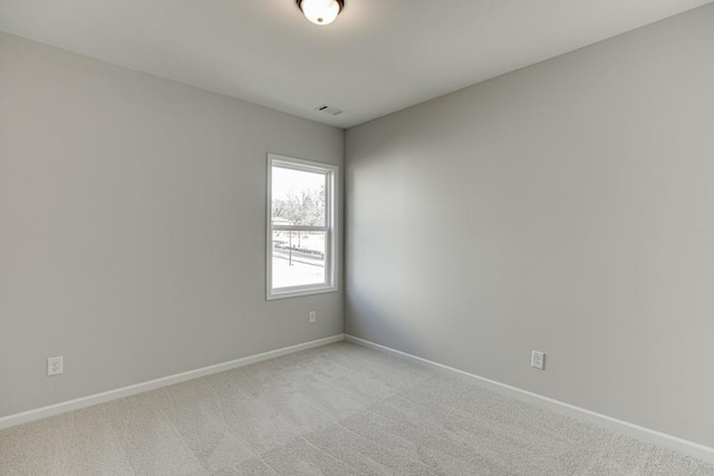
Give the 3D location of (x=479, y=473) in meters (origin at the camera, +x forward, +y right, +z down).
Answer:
(1.94, 0.66, 1.26)

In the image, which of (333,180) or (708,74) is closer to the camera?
(708,74)

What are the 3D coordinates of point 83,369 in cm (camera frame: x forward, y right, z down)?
(266, -202, 97)

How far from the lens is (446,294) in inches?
131

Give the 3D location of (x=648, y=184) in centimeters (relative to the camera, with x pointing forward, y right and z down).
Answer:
(224, 182, -33)

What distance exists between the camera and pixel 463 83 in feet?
10.1

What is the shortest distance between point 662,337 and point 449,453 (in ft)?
4.85

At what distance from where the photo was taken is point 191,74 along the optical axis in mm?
2939

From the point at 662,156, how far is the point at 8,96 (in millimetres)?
4183

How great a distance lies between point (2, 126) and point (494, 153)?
352cm

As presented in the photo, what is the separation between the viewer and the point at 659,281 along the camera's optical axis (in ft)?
7.23

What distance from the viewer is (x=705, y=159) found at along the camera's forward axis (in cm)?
205

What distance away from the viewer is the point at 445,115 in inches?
131

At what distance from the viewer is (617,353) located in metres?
2.36

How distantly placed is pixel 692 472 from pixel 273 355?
3.21 m

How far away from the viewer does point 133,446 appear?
7.07 feet

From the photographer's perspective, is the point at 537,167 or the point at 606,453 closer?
the point at 606,453

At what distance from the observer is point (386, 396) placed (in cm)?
285

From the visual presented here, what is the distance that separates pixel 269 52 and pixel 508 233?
2.28 metres

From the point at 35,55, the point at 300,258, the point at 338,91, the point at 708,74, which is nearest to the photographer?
the point at 708,74

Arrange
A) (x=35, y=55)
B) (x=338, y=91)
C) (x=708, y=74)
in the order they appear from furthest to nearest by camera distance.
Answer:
(x=338, y=91) → (x=35, y=55) → (x=708, y=74)

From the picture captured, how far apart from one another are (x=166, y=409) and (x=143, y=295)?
91 centimetres

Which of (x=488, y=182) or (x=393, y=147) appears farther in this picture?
(x=393, y=147)
